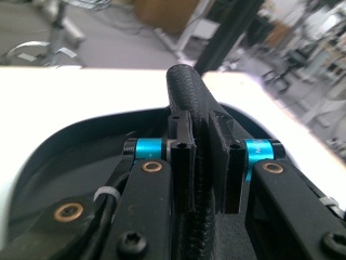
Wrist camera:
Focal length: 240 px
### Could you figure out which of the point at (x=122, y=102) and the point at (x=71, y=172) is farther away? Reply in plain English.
The point at (x=122, y=102) is farther.

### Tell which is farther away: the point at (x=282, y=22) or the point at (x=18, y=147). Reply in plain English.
That would be the point at (x=282, y=22).

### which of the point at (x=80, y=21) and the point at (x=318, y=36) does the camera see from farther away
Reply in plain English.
The point at (x=318, y=36) is more distant.

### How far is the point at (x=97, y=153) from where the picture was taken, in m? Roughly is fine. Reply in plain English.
It's roughly 0.19 m from the lens.

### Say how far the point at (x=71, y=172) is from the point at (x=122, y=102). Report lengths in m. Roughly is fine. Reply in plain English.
Around 0.12 m.

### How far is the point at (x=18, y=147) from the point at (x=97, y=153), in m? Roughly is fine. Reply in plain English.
Looks like 0.05 m.

